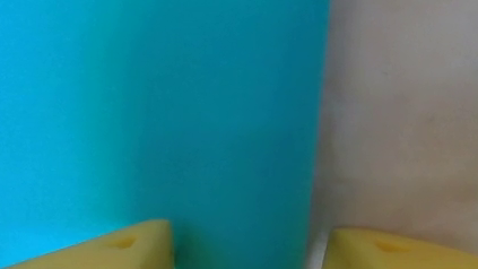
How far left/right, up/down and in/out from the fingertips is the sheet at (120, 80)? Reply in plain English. The arm brings its fingertips to the sheet by translating the gripper 2.8 cm to the left, 3.2 cm up and 1.2 cm forward.
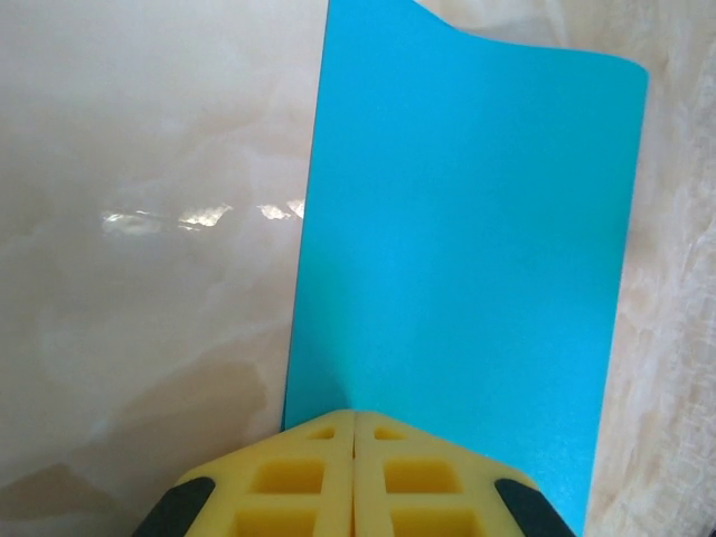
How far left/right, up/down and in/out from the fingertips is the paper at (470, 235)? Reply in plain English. The arm brings its fingertips to the paper at (470, 235) by translating the gripper 2.8 cm to the right, 3.3 cm up and 3.1 cm forward.
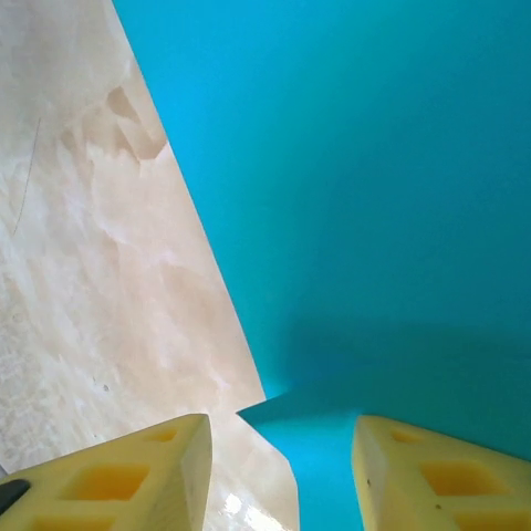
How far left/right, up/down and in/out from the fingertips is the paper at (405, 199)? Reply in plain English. The arm brings its fingertips to the paper at (405, 199) by translating the gripper 1.9 cm to the right, 5.2 cm up and 0.1 cm forward.
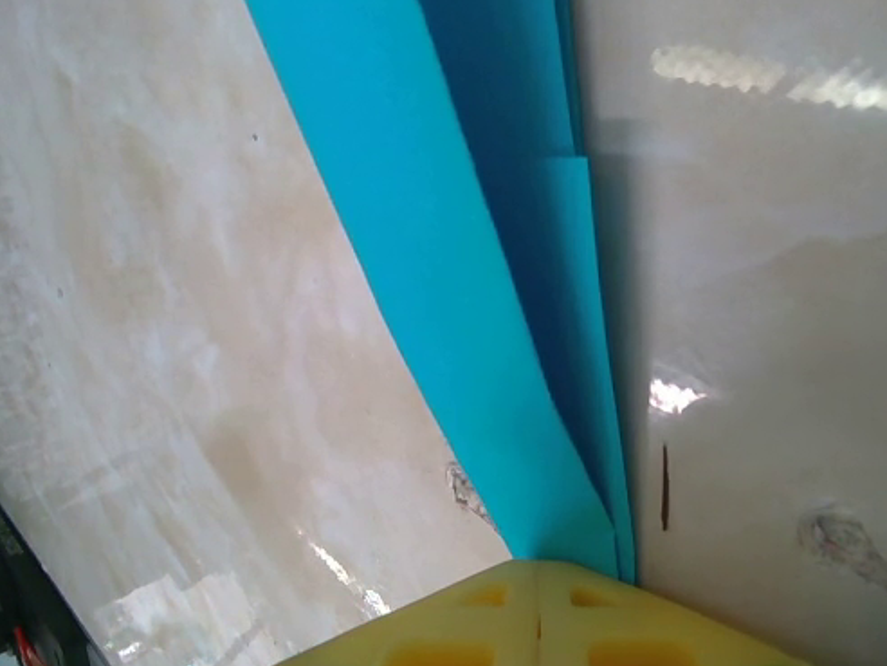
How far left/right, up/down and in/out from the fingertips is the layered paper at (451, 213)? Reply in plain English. The arm brings its fingertips to the layered paper at (451, 213) by translating the gripper 1.0 cm to the left, 5.0 cm up and 0.6 cm forward.
